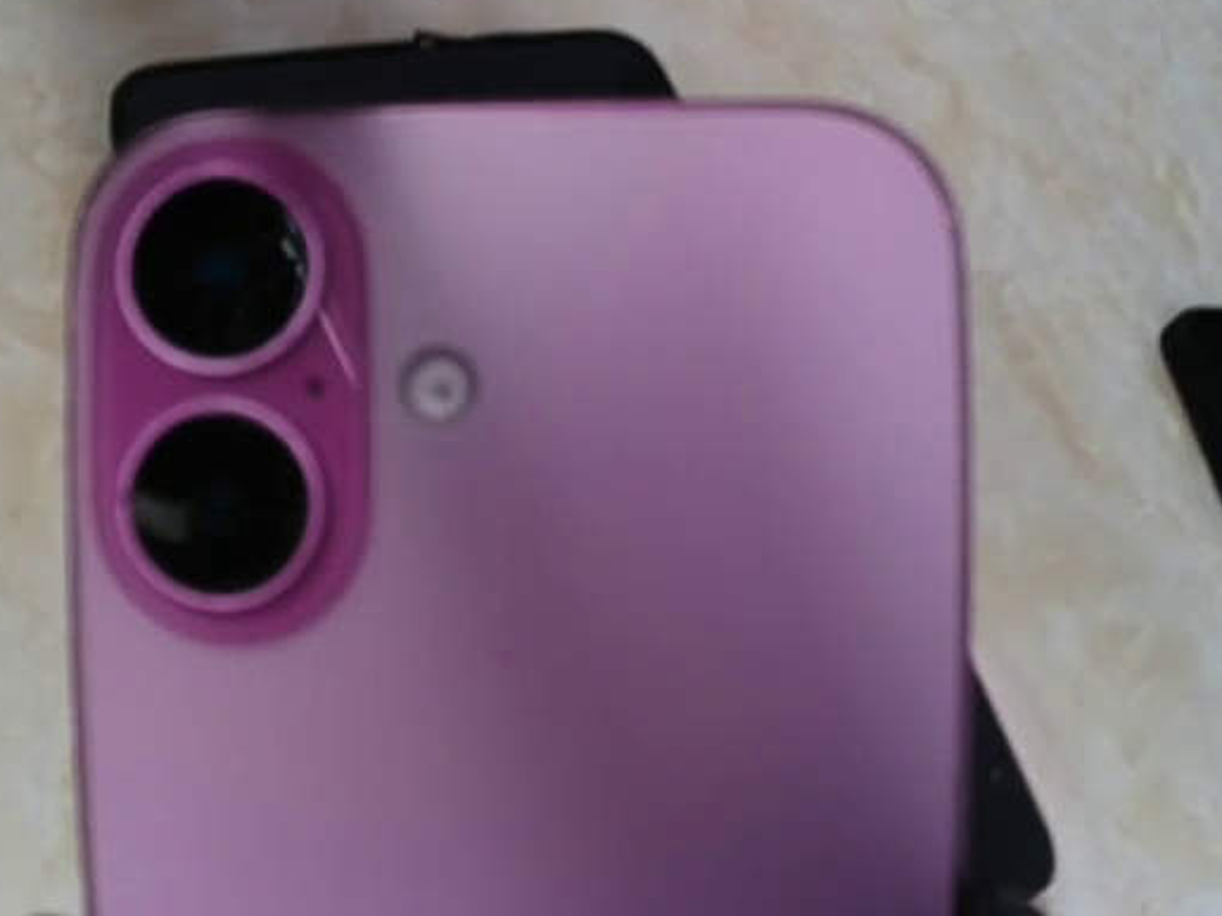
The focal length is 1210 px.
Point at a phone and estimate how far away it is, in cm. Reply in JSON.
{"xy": [523, 440], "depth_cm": 8.8}
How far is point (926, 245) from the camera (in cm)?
8.9
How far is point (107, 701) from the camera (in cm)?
8.7
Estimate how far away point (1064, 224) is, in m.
0.367
